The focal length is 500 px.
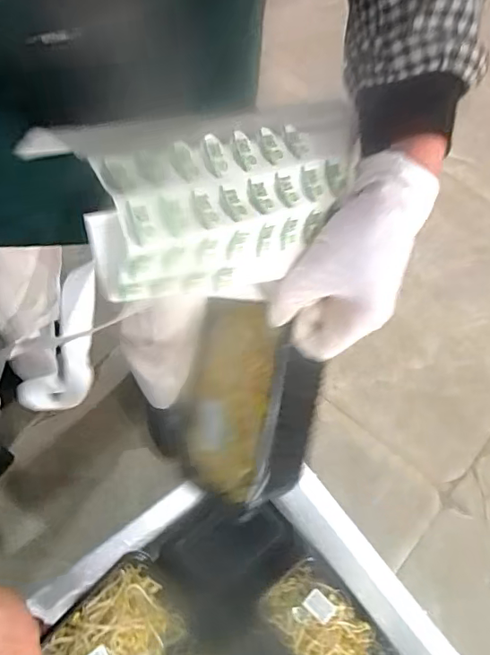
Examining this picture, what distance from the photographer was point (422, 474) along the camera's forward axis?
4.091 ft

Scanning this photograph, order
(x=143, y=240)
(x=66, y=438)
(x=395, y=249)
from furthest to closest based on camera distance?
1. (x=66, y=438)
2. (x=395, y=249)
3. (x=143, y=240)

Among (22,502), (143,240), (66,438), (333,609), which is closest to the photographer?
(143,240)

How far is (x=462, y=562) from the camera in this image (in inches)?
45.90

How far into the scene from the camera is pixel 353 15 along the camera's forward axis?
1.273 feet

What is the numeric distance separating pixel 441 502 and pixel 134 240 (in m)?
1.190

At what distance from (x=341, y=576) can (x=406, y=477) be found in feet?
1.950

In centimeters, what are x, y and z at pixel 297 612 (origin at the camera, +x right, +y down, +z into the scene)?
(7.7, 40.8, 68.3)

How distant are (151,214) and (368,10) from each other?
0.696 feet

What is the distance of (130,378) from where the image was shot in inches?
45.80

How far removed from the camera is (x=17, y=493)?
0.988 m

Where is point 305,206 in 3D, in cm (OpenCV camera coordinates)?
(3.4, -7.1, 33.3)

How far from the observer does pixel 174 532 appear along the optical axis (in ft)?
2.344

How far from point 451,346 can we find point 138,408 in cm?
80.2

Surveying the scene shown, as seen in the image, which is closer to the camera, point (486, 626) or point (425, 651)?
point (425, 651)

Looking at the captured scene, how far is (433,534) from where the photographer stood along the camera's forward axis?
3.893 ft

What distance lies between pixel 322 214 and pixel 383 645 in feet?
2.109

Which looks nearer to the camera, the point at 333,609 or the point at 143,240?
the point at 143,240

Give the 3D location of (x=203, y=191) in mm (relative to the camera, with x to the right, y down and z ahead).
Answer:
(-25, -73, 293)

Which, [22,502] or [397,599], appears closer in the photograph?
[397,599]

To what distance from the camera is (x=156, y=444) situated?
1105mm

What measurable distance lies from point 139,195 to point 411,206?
0.163 m

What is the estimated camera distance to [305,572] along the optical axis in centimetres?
71.3
